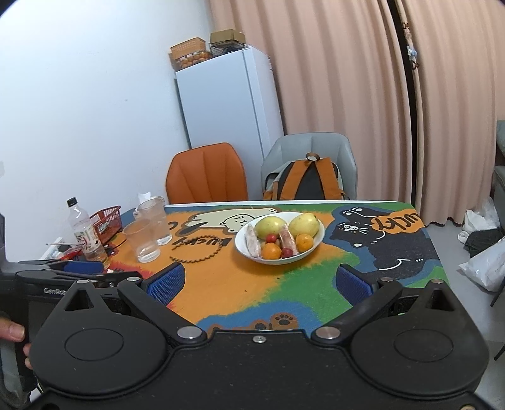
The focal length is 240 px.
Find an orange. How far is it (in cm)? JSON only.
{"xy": [270, 251], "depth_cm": 47.5}
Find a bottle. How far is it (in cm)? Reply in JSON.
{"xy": [93, 251], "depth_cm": 53.6}
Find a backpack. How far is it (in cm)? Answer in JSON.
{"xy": [302, 180], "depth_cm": 100.2}
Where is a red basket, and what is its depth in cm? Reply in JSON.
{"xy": [106, 221], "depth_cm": 73.1}
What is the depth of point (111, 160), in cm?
94.9
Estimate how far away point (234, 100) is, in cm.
127.8
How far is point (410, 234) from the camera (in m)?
0.481
